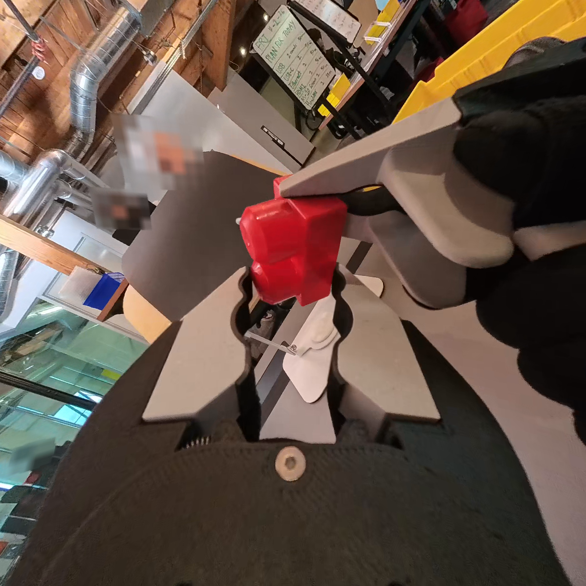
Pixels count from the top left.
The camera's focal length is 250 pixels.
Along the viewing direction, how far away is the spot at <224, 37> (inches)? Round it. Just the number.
195
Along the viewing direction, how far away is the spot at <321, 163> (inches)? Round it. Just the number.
4
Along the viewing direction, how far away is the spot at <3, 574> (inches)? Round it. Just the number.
119
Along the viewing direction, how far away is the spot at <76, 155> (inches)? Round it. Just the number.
110
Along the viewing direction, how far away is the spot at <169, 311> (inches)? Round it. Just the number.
15
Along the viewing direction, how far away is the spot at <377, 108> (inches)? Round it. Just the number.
90
